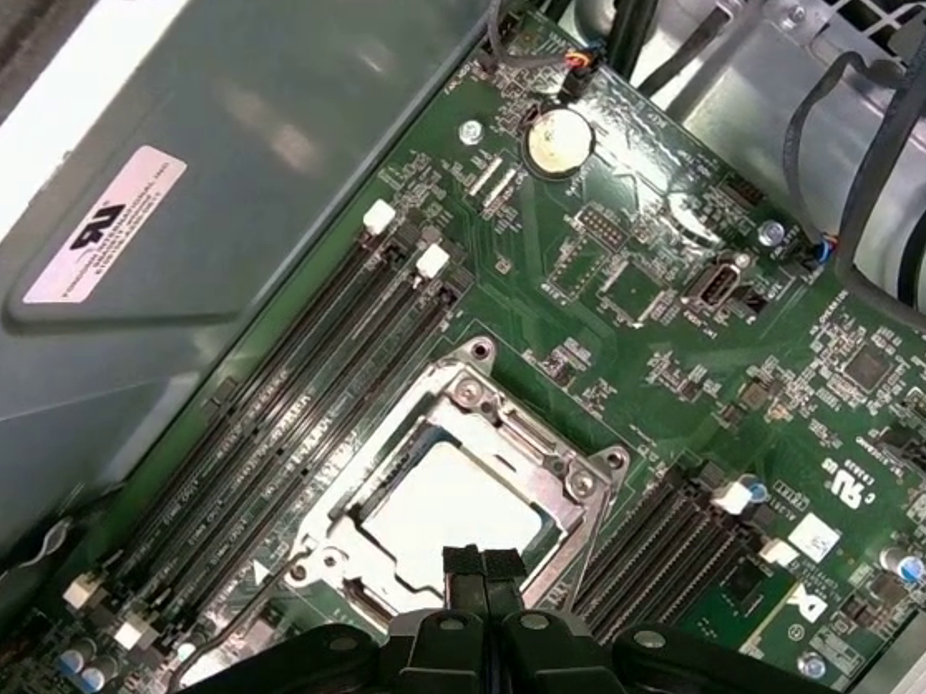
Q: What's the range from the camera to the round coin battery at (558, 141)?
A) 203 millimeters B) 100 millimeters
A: A) 203 millimeters
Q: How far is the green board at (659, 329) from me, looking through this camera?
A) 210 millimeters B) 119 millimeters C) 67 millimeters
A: A) 210 millimeters
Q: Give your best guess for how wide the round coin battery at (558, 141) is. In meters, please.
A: 0.020 meters.
